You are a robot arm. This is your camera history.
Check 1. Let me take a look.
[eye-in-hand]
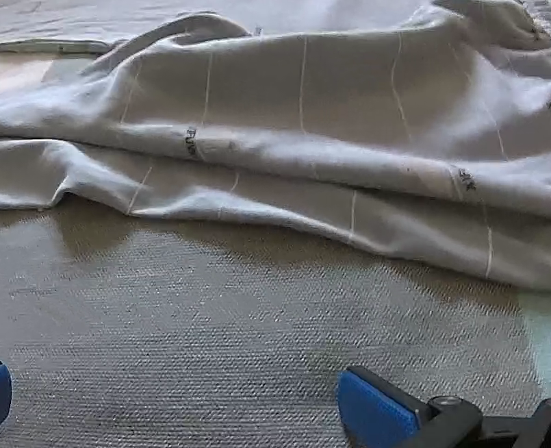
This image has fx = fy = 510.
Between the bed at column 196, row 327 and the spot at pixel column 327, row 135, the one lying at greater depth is the spot at pixel column 327, row 135.
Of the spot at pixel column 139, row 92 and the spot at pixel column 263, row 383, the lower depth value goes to the spot at pixel column 263, row 383.
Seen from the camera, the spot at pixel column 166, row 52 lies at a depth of 9.6 inches.
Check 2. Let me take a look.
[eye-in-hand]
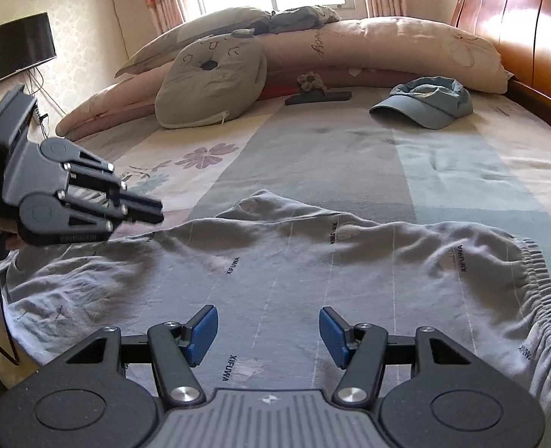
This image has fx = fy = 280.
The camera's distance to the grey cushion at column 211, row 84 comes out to 24.8 inches.
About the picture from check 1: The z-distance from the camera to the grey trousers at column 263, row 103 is 9.5 inches.
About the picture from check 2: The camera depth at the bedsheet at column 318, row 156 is 14.9 inches.
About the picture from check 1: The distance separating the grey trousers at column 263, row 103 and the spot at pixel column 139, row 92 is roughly 2.4 inches.
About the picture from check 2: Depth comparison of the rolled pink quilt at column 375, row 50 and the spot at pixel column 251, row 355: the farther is the rolled pink quilt at column 375, row 50.
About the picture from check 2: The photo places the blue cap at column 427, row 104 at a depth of 17.6 inches.
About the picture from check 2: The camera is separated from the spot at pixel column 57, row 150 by 8.2 inches.
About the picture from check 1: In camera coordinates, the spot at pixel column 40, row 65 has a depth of 12.6 inches.
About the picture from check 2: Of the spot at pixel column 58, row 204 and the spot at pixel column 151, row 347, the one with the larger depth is the spot at pixel column 58, row 204.
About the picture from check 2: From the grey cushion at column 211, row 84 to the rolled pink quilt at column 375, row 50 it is 17.7 inches.
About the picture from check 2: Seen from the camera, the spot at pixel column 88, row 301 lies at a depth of 8.7 inches.
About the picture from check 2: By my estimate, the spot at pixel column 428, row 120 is 16.9 inches from the camera.
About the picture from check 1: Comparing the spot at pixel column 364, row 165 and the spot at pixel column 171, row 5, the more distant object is the spot at pixel column 171, row 5.
